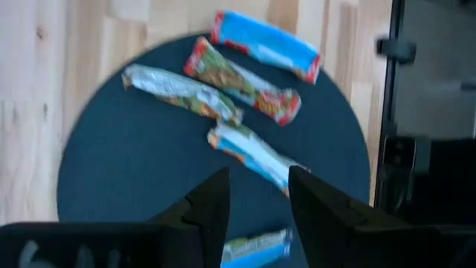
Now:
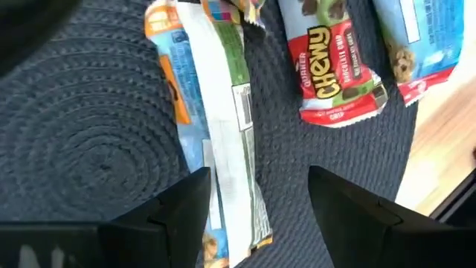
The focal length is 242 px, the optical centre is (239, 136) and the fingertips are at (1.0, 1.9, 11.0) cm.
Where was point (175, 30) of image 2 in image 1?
[220, 140]
